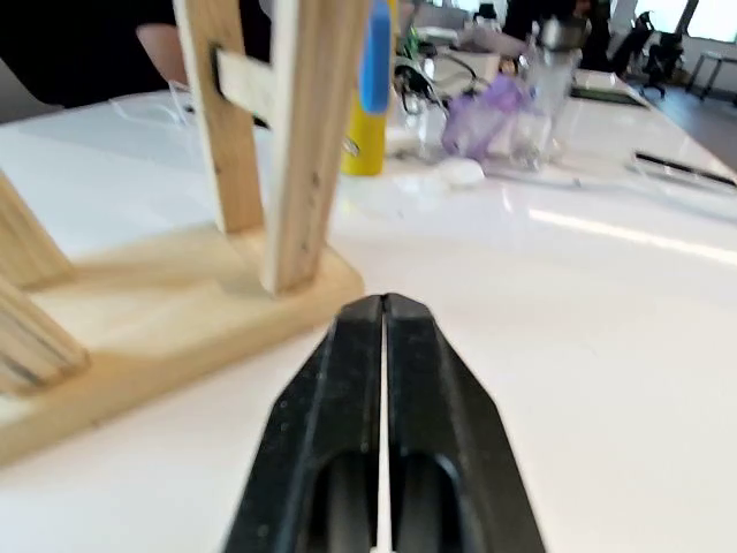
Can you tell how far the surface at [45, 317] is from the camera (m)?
~0.165 m.
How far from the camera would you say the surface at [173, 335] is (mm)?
~206 mm.
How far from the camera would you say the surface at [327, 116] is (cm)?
~17.1 cm.
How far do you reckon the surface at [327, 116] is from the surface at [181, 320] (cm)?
~14.8 cm.
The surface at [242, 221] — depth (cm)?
~30.3 cm.
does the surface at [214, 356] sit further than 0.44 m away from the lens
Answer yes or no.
No.
